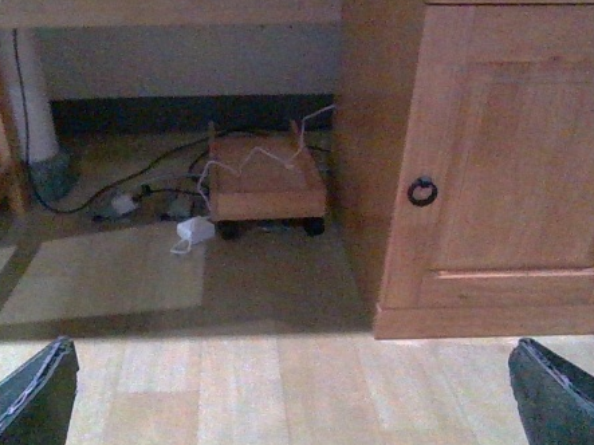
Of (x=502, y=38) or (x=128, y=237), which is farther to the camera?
(x=128, y=237)

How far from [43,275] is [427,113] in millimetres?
792

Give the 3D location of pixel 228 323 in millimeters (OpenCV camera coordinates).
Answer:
(-123, 181, 941)

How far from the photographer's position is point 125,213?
4.177ft

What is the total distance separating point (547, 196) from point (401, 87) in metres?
0.275

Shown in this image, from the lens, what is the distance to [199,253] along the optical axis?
1.131 meters

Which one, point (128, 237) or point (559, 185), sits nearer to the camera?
point (559, 185)

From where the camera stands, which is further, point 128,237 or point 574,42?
point 128,237

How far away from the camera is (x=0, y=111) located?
1127 millimetres

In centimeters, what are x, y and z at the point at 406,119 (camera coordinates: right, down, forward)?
(14.8, -13.9, 74.8)

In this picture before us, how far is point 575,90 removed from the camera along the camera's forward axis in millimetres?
748

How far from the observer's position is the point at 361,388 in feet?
2.705

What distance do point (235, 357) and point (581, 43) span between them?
26.07 inches

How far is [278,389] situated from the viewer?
0.815 metres

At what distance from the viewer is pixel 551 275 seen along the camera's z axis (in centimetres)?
89.0

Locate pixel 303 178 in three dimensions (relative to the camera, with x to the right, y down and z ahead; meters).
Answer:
(0.013, -0.101, 1.262)

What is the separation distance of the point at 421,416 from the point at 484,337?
22.6 cm

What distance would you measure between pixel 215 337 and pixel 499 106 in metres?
0.567

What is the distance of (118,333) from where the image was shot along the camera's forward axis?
905 mm

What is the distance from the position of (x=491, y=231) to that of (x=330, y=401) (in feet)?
1.169

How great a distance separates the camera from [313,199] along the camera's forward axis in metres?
1.188
